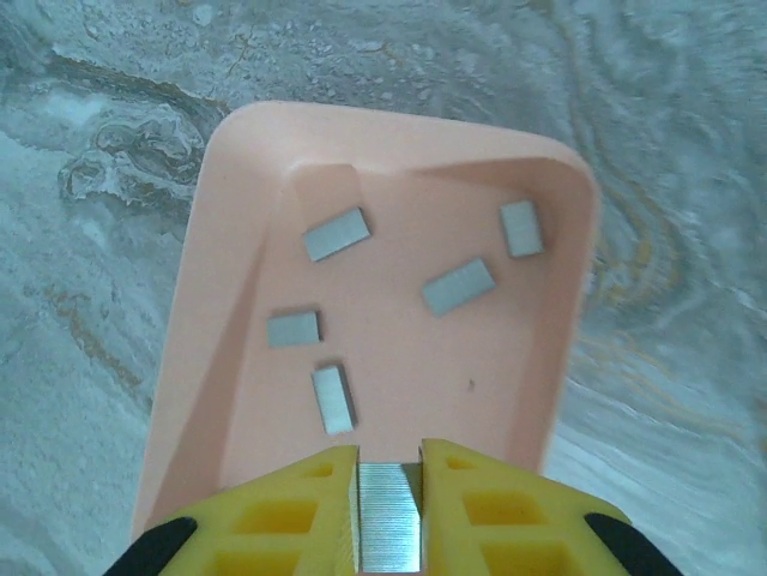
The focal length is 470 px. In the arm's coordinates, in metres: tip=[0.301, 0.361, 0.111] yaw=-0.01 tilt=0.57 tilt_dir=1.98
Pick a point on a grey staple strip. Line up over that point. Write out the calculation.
Grey staple strip: at (470, 281)
Spot straight below the gripper: (390, 465)
Error right in the image ≈ 0.011 m
Error up in the image ≈ 0.043 m
Image right, in the arm's axes = (cos(yaw), sin(yaw)) = (cos(-0.01), sin(-0.01)) = (1.000, -0.010)
Image up, in the arm's axes = (-sin(yaw), cos(yaw)) = (0.010, 1.000)
Move = error right × image right + error up × image up = 0.011 × (1.000, -0.010) + 0.043 × (0.010, 1.000) = (0.011, 0.043) m
Target = tip + move = (0.301, 0.361) + (0.011, 0.043) = (0.312, 0.404) m
Distance to move = √(0.011² + 0.043²) = 0.044 m
Already lined up (within 0.02 m)? 0.044 ≥ 0.02, so no
